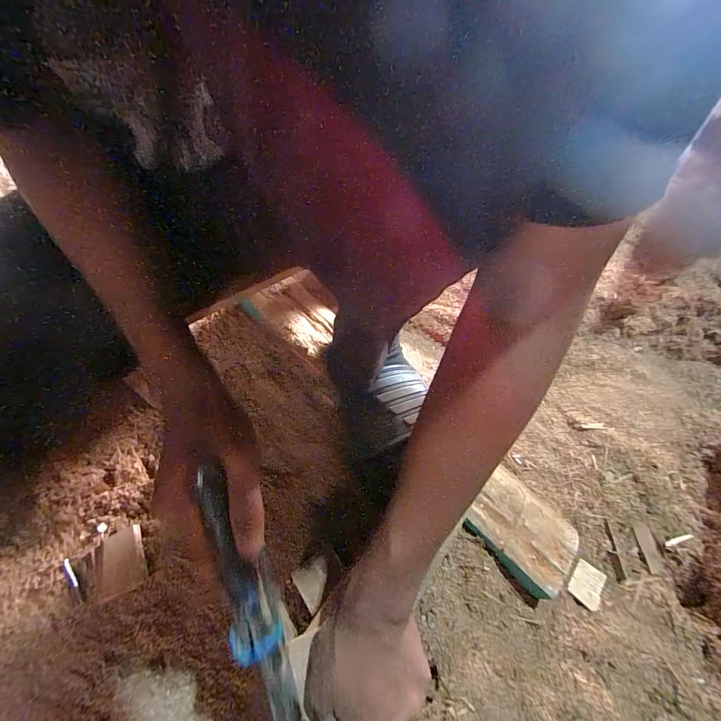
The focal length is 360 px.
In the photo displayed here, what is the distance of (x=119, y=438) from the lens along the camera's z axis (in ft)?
1.52

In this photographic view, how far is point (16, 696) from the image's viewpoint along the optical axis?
1.084 ft

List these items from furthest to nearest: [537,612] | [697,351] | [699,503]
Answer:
[697,351], [699,503], [537,612]

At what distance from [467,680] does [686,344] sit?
1.968 ft

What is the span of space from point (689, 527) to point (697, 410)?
0.17m

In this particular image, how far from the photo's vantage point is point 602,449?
1.544ft

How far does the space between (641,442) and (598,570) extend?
0.19 m

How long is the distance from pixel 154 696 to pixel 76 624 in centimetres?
10.8

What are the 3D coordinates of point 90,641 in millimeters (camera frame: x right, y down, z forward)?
(-266, 277, 350)

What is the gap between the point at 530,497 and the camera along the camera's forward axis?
0.42 m

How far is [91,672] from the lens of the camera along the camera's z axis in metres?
0.34

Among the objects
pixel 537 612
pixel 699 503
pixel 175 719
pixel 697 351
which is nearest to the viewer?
pixel 175 719

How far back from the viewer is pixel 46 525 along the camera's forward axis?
0.40m

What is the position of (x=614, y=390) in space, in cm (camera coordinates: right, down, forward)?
(38.0, 4.5, 53.3)

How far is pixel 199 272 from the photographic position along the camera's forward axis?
39.5cm

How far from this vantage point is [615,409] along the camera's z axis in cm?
51.4

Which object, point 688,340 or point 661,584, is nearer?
point 661,584

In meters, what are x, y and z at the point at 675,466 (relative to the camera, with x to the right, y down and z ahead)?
(0.416, 0.140, 0.468)

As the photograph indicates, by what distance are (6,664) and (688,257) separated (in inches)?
45.99

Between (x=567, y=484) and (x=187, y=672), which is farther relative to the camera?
(x=567, y=484)

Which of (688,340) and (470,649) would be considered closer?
(470,649)

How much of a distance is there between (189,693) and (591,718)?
37.7cm

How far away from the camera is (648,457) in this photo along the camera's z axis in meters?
0.47
